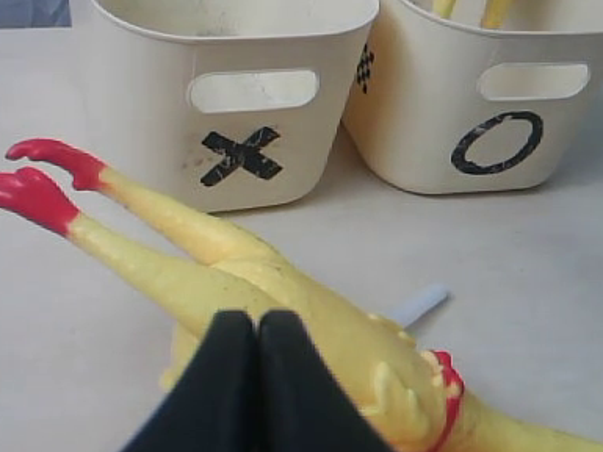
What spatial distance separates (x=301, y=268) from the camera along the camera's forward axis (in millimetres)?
501

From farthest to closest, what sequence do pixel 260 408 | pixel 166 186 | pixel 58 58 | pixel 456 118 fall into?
pixel 58 58 > pixel 456 118 > pixel 166 186 > pixel 260 408

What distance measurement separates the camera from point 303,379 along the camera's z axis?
0.095 m

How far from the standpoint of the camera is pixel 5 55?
616 mm

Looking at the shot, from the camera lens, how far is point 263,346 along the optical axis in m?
0.104

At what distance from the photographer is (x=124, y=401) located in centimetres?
40.7

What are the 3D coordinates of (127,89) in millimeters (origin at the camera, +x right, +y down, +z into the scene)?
(-101, -79, 437)

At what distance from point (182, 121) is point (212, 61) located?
0.150ft

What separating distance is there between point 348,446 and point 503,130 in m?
0.486

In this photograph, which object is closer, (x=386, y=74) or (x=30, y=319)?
(x=30, y=319)

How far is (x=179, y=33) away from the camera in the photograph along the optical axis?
647mm

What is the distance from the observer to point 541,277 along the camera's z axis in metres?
0.538

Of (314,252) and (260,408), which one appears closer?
(260,408)

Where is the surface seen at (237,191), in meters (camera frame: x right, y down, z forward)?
(-0.042, -0.023, 0.505)

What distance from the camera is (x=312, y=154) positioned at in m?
0.507

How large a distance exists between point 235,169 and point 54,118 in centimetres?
17.1

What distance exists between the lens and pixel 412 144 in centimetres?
55.3

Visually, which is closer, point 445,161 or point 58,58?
point 445,161

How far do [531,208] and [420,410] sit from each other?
0.308 meters

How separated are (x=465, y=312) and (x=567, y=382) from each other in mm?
68

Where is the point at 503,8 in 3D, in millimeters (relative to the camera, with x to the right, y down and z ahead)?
(150, -162, 575)

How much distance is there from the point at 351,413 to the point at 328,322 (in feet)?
0.785

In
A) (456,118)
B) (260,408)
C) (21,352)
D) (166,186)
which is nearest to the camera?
(260,408)
